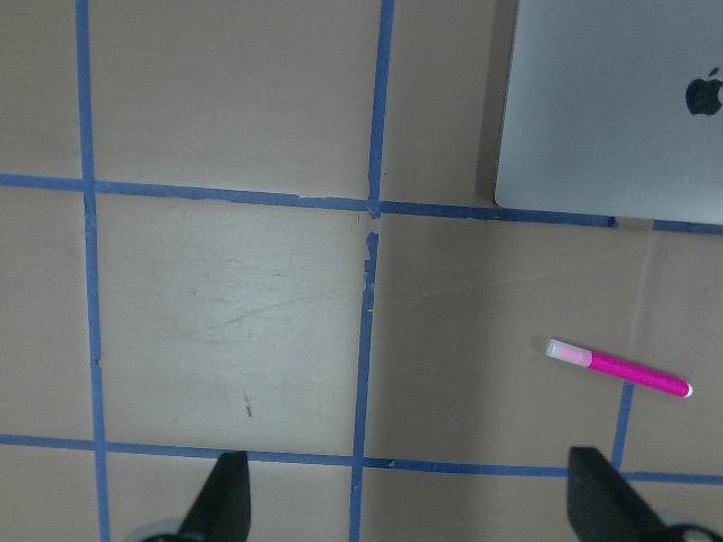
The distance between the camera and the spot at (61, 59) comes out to 16.8 inches.
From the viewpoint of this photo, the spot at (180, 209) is 17.7 inches away.
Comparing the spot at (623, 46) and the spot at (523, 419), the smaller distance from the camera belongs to the spot at (623, 46).
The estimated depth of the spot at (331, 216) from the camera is 17.7 inches.
